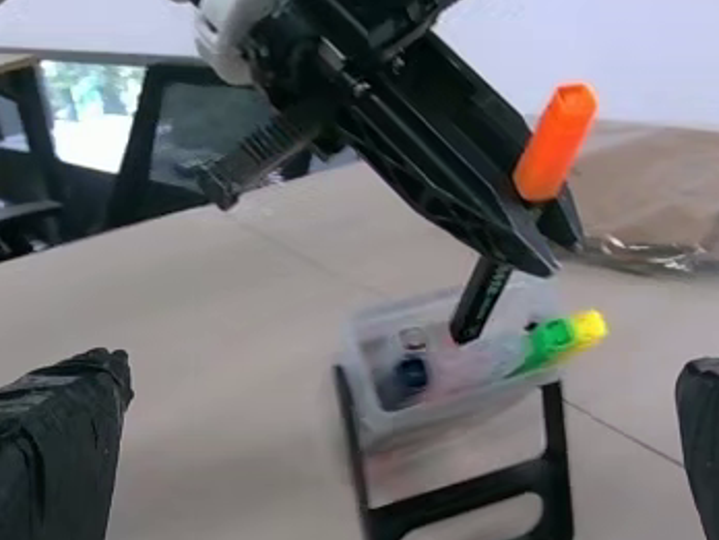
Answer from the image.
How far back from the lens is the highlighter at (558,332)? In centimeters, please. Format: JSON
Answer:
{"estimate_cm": 23.2}
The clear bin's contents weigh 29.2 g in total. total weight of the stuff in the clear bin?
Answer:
29.2 g
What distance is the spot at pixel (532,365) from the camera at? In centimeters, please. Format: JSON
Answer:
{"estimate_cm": 24.1}
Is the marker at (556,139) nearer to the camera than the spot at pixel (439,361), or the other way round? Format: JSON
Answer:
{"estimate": "marker at (556,139)"}
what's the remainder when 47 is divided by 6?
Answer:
The remainder is 5, since 6 times 7 is 42.
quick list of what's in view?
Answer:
Robot gripper, marker, clear bin of small items, black frame, table, plastic wrap
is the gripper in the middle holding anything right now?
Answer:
Yes, a black marker with an orange end
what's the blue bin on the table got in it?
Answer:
No blue bin; it's a clear one, with small items inside
